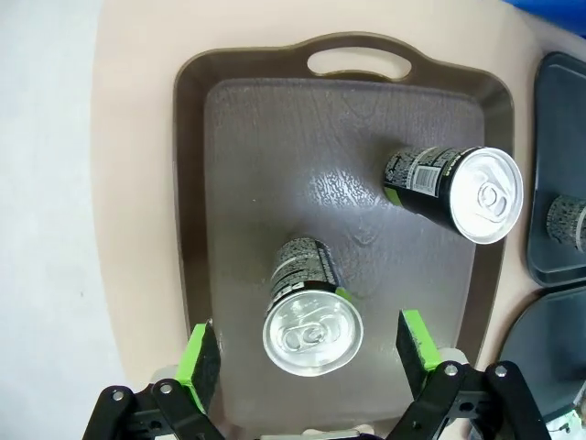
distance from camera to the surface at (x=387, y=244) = 11 inches
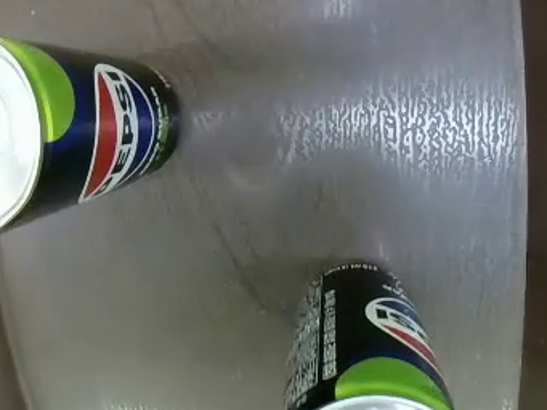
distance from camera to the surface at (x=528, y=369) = 10 inches
